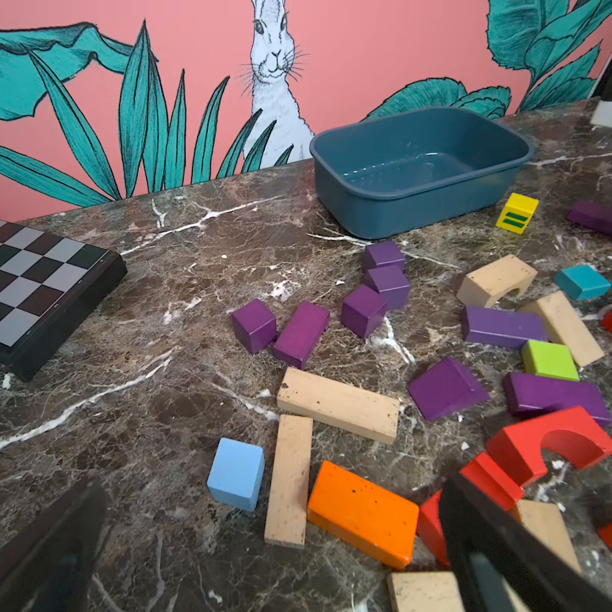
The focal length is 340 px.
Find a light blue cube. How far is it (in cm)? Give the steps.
Position in the image: (239, 460)
Edge pixels: (211, 468), (261, 480)
Apparent size = sqrt((261 - 211)^2 + (480 - 468)^2) = 51 px
Actual size: about 3.2 cm
Depth = focal length * actual size / apparent size = 340 * 3.2 / 51 = 21.3 cm
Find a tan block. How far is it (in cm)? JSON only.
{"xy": [508, 275], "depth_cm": 31.6}
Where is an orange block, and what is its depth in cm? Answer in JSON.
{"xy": [358, 511], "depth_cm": 19.8}
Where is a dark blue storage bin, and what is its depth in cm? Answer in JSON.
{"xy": [412, 169], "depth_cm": 49.9}
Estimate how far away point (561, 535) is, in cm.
19.7
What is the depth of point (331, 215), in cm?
44.2
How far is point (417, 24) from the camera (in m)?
0.511
